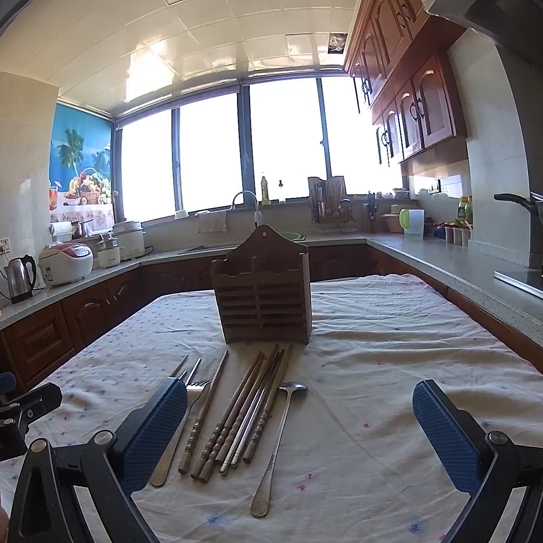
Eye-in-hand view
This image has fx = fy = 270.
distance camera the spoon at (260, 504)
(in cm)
15.9 cm
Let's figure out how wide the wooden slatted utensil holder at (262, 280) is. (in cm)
15.1 cm
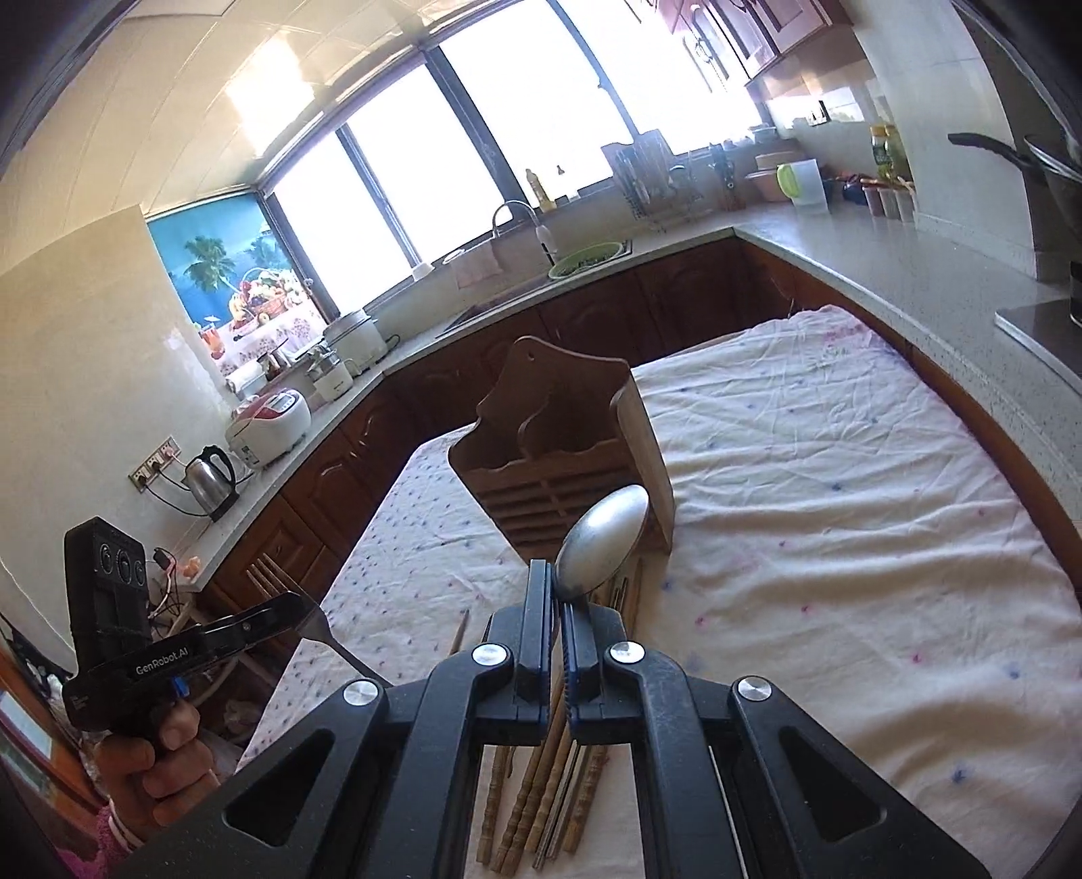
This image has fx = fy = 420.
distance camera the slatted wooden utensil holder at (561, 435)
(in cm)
32.4 cm
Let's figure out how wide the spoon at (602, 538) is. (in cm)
1.7 cm
